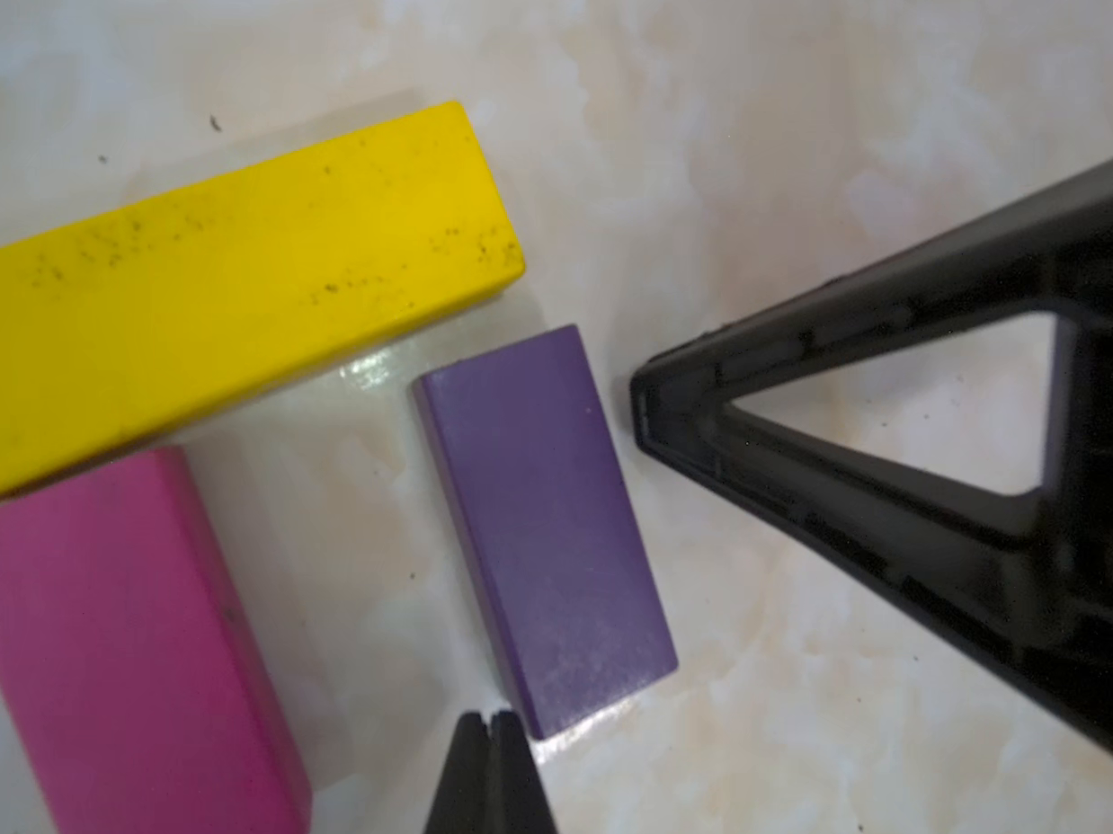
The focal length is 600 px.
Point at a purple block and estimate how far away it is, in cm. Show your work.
Location: (514, 418)
Edge pixels: (493, 350), (602, 707)
Span in the image = sqrt((602 - 493)^2 + (707 - 350)^2) = 373 px
Actual span ≈ 5.7 cm
Distance from the camera = focal length * actual span / span in the image = 600 * 5.7 / 373 = 9.2 cm
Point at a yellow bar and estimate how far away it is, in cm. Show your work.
Location: (65, 343)
Edge pixels: (153, 198), (228, 402)
Span in the image = sqrt((228 - 153)^2 + (402 - 198)^2) = 217 px
Actual span ≈ 3.0 cm
Distance from the camera = focal length * actual span / span in the image = 600 * 3.0 / 217 = 8.3 cm
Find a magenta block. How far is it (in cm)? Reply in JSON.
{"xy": [89, 572], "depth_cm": 8.3}
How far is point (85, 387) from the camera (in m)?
0.083
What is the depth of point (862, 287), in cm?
8.0
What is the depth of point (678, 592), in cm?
12.2
